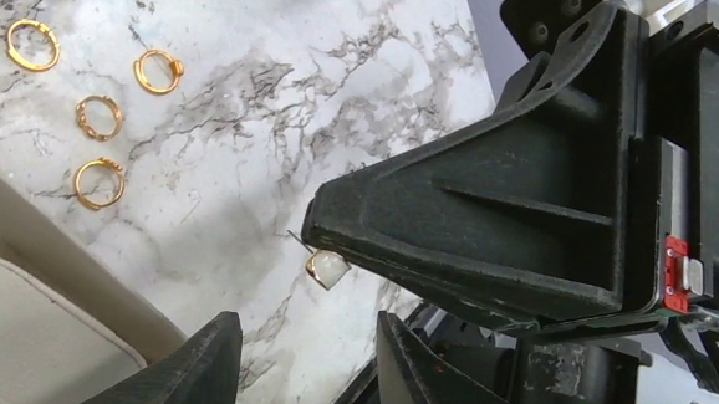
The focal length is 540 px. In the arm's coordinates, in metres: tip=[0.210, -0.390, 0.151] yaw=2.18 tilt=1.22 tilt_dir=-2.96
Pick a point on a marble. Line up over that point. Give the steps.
Marble: at (299, 64)
Where the gripper would land: (85, 329)
Gap right in the image ~ 0.125 m
Gap up in the image ~ 0.175 m
Image right, in the arm's axes = (cos(yaw), sin(yaw)) = (cos(2.18), sin(2.18)) = (-0.572, 0.820)
Image up, in the arm's axes = (-sin(yaw), cos(yaw)) = (-0.820, -0.572)
Move = gap right * image right + gap up * image up = 0.125 * (-0.572, 0.820) + 0.175 * (-0.820, -0.572) = (-0.215, 0.002) m
Goal = tip + move = (0.210, -0.390) + (-0.215, 0.002) = (-0.005, -0.388) m
Distance to move = sqrt((-0.215)**2 + 0.002**2) = 0.215 m
Lined up already (within 0.02 m)? 0.215 >= 0.02, so no
